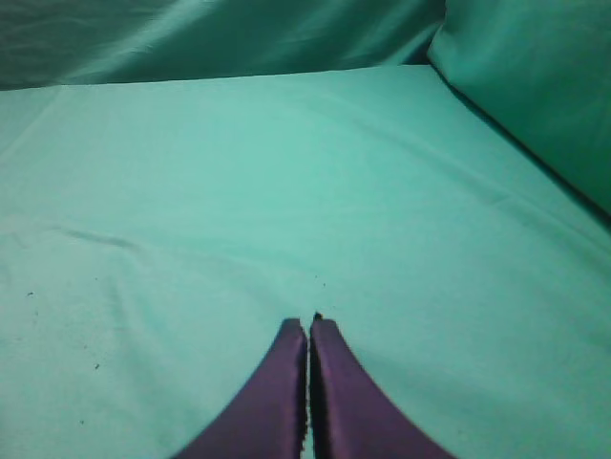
Input: What's the camera depth reading for the draped cloth seen at (x=535, y=86), in millimeters? Tell me briefly.
Output: It's roughly 388 mm from the lens.
Input: What's the depth of pixel (x=502, y=205) in this frame, in millimeters? Tell me briefly.
Output: Pixel (x=502, y=205) sits about 363 mm away.
Input: Given pixel (x=8, y=136) and pixel (x=215, y=388), return the one farther from the camera. Tell me briefly.
Output: Pixel (x=8, y=136) is farther.
Input: Please report the distance between the lens and pixel (x=35, y=321). Answer in millimeters. Tell me briefly.
Output: It's roughly 305 mm from the lens.
